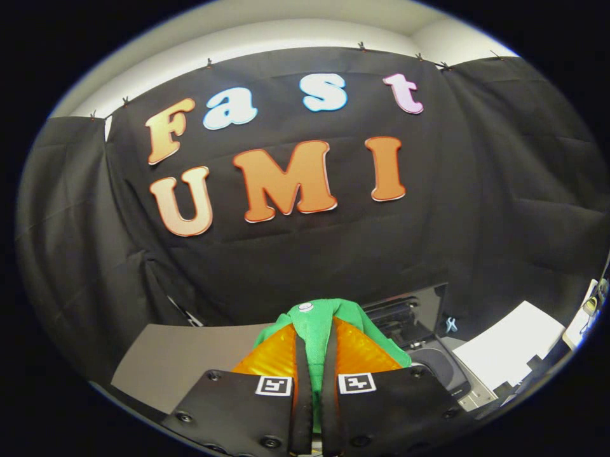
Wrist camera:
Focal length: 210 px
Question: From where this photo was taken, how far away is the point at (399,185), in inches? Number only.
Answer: 32.6

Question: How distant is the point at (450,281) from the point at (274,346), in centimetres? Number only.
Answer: 125.4

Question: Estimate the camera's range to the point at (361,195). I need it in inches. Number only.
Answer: 33.0

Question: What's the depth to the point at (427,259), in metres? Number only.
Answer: 0.935

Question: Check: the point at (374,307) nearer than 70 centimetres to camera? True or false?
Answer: True.

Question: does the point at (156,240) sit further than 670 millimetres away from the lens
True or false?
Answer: True.

